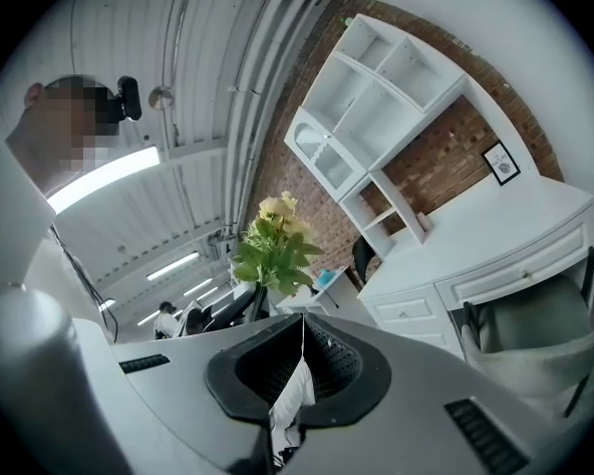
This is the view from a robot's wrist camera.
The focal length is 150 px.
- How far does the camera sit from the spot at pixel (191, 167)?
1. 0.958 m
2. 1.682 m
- 2
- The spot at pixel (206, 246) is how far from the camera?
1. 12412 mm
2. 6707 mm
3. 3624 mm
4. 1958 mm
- 3
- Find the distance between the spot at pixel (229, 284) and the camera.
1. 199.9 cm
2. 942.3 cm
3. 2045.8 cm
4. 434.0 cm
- 4
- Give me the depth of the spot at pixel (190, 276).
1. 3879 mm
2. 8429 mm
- 1
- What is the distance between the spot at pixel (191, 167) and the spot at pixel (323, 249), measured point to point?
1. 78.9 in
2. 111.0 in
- 1
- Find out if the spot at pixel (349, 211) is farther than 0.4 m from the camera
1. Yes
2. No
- 1
